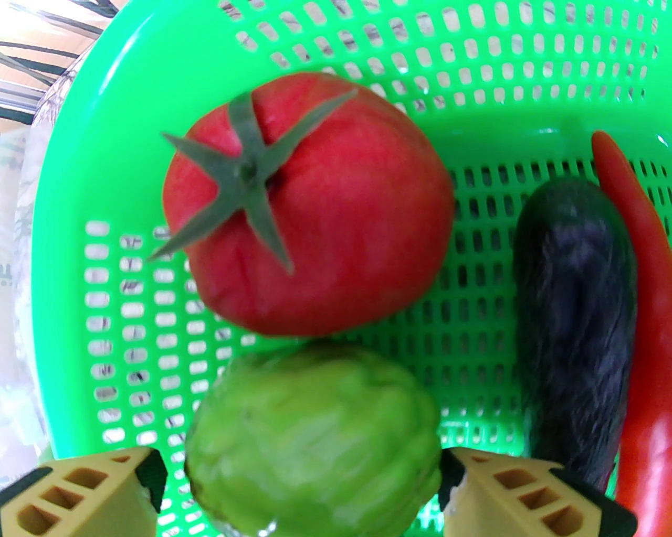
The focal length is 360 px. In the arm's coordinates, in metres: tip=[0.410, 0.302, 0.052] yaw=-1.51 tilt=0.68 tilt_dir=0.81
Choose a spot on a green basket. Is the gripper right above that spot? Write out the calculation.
Green basket: pixel (510, 84)
Spot straight below the gripper: (311, 447)
Offset right in the image ≈ 0.059 m
Offset up in the image ≈ 0.109 m
Image right, in the arm's axes = (cos(yaw), sin(yaw)) = (cos(-1.51), sin(-1.51)) = (0.061, -0.998)
Image up, in the arm's axes = (-sin(yaw), cos(yaw)) = (0.998, 0.061)
Move = offset right × image right + offset up × image up = 0.059 × (0.061, -0.998) + 0.109 × (0.998, 0.061) = (0.112, -0.052) m
Goal = tip + move = (0.410, 0.302) + (0.112, -0.052) = (0.522, 0.250) m
Distance to move = √(0.112² + (-0.052)²) = 0.123 m
Lined up (within 0.02 m)? 0.123 ≥ 0.02, so no
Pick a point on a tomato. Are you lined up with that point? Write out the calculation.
Tomato: pixel (353, 224)
Spot straight below the gripper: (311, 447)
Offset right in the image ≈ 0.015 m
Offset up in the image ≈ 0.059 m
Image right, in the arm's axes = (cos(yaw), sin(yaw)) = (cos(-1.51), sin(-1.51)) = (0.061, -0.998)
Image up, in the arm's axes = (-sin(yaw), cos(yaw)) = (0.998, 0.061)
Move = offset right × image right + offset up × image up = 0.015 × (0.061, -0.998) + 0.059 × (0.998, 0.061) = (0.060, -0.011) m
Goal = tip + move = (0.410, 0.302) + (0.060, -0.011) = (0.470, 0.291) m
Distance to move = √(0.060² + (-0.011)²) = 0.061 m
Lined up (within 0.02 m)? 0.061 ≥ 0.02, so no
